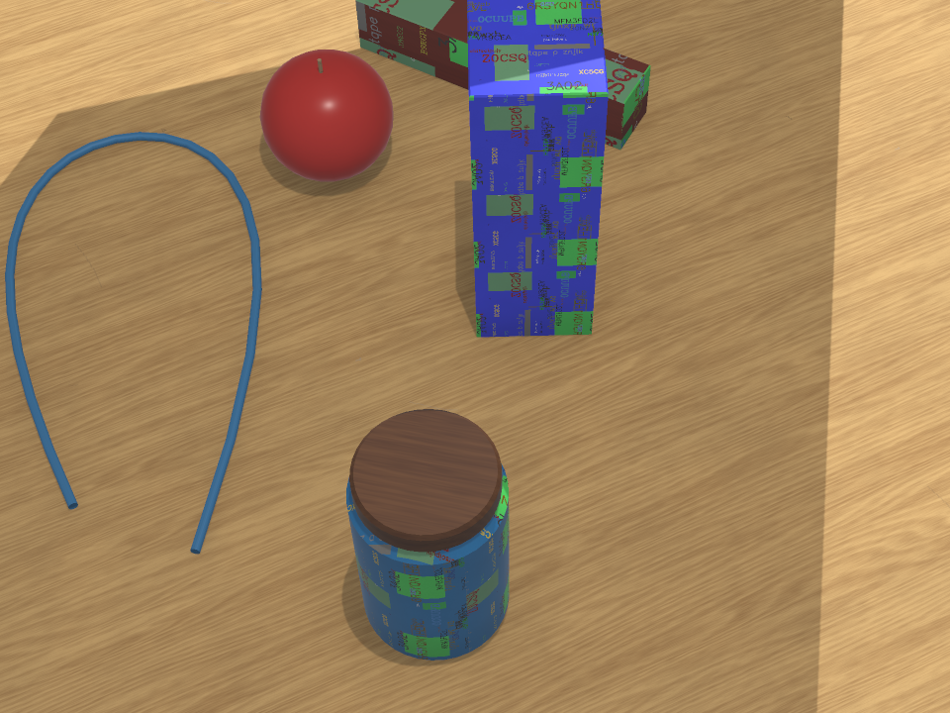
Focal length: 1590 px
1. What distance is the box at (535, 162) from the camera at? Roughly is fine.
831 mm
2. How far does the camera sit from the jar at (430, 533)? Roughly is fine.
733 mm
3. distance camera the point at (830, 352)
Roughly is fine.
948 mm
4. I'm checking: the point at (366, 388) further than 540 mm from the camera?
yes
5. Estimate how far from the lens the point at (541, 47) is. Roughly is fine.
809 mm
